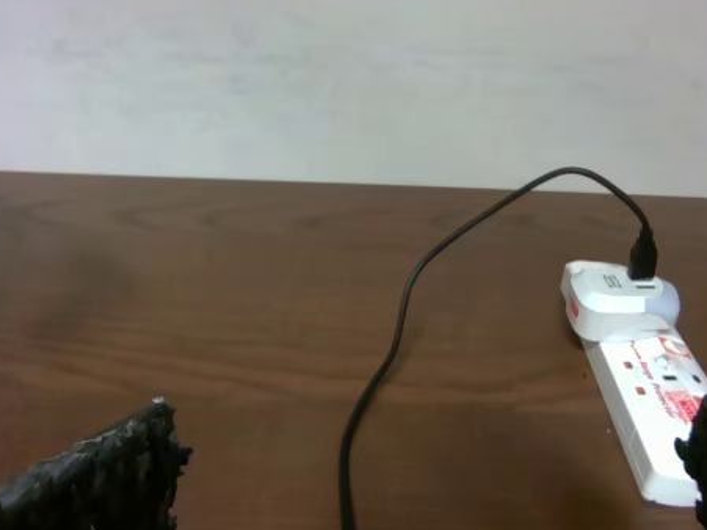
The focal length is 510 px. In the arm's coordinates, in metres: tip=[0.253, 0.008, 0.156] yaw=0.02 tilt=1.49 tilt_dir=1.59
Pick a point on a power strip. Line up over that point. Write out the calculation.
Power strip: pixel (652, 380)
Spot straight below the gripper: below the image
Error right in the image ≈ 0.137 m
Error up in the image ≈ 0.165 m
Image right, in the arm's axes = (cos(yaw), sin(yaw)) = (cos(0.02), sin(0.02)) = (1.000, 0.020)
Image up, in the arm's axes = (-sin(yaw), cos(yaw)) = (-0.020, 1.000)
Move = error right · image right + error up · image up = 0.137 · (1.000, 0.020) + 0.165 · (-0.020, 1.000) = (0.134, 0.168) m
Goal = tip + move = (0.253, 0.008) + (0.134, 0.168) = (0.387, 0.176) m
Length of the move = √(0.134² + 0.168²) = 0.215 m
Lined up before moving (within 0.02 m)? 0.215 ≥ 0.02, so no
